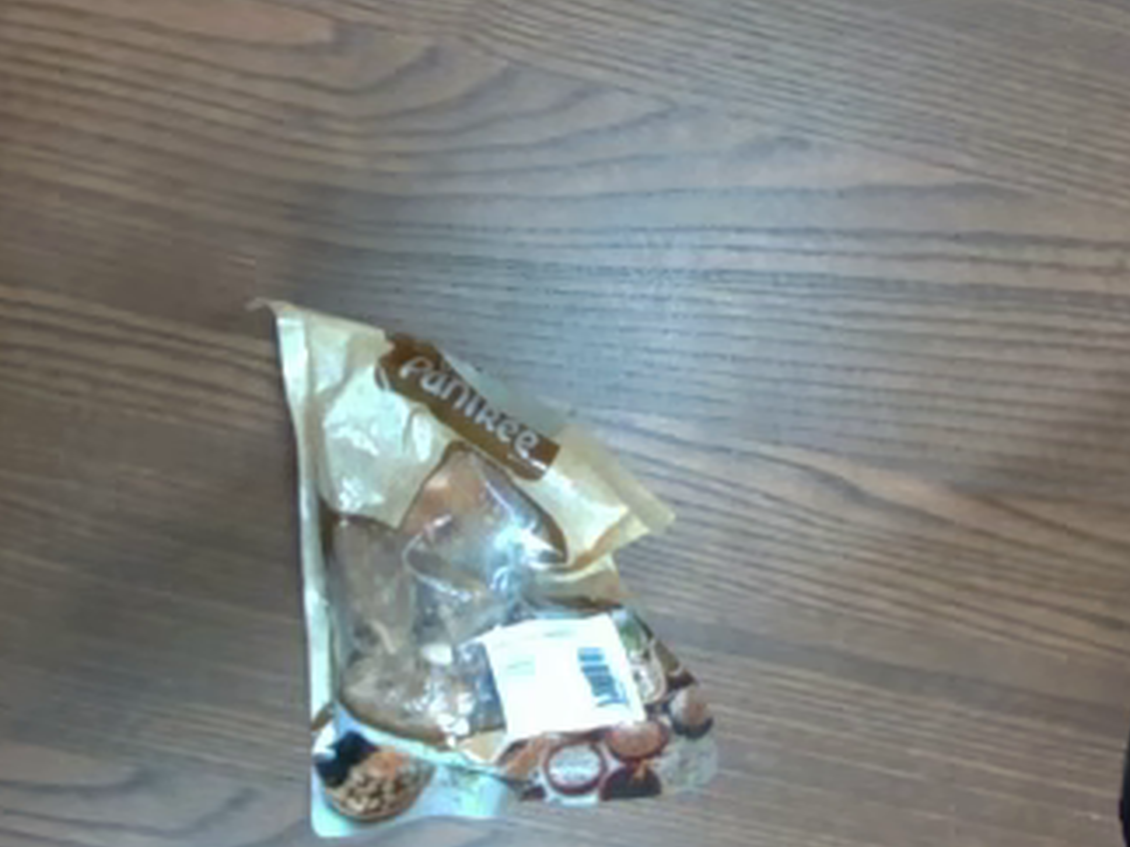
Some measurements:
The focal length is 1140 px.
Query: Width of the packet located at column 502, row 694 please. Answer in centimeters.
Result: 12.3 cm.
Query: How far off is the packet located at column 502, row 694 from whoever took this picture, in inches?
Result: 16.6 in.
